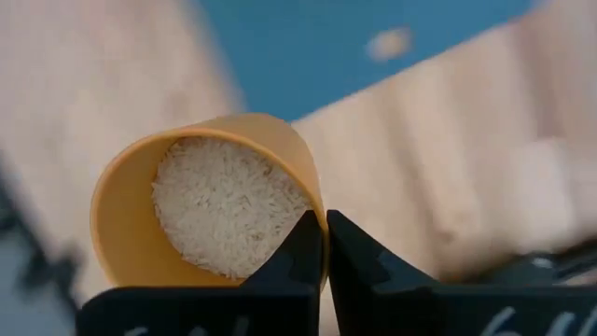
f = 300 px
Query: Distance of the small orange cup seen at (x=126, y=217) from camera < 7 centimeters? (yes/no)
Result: No.
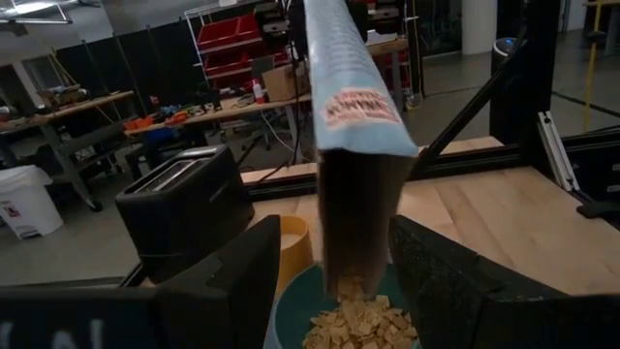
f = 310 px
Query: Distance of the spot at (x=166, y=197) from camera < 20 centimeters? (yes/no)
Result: No.
